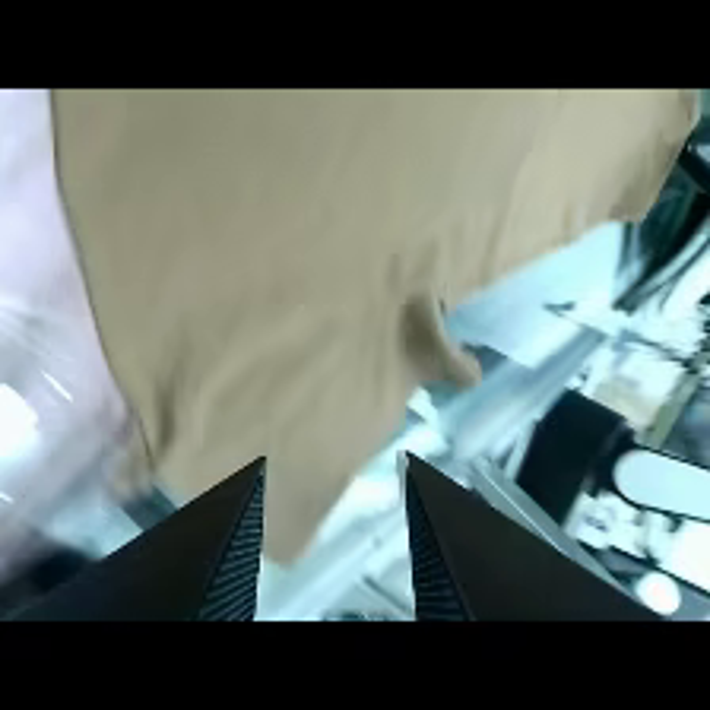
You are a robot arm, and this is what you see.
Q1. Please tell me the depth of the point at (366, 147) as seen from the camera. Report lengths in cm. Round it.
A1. 32 cm

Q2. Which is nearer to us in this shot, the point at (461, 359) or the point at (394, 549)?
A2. the point at (461, 359)

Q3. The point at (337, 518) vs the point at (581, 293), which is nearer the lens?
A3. the point at (337, 518)

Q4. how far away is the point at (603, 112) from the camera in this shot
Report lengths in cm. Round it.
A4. 55 cm

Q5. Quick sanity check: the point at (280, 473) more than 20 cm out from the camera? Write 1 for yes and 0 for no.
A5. 1

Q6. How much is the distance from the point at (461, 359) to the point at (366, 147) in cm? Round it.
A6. 19 cm

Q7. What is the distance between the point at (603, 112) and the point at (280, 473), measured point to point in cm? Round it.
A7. 36 cm

